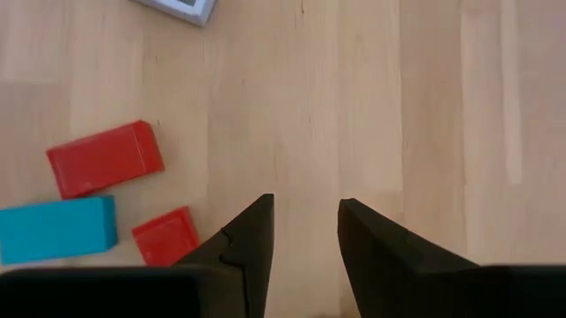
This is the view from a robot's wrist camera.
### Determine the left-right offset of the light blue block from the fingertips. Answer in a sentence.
The arm's lateral step to align the jaws with the light blue block is 14.2 centimetres left.

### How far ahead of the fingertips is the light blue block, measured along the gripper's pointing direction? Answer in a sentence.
The forward distance from the fingertips along the gripper's axis to the light blue block is 4.9 centimetres.

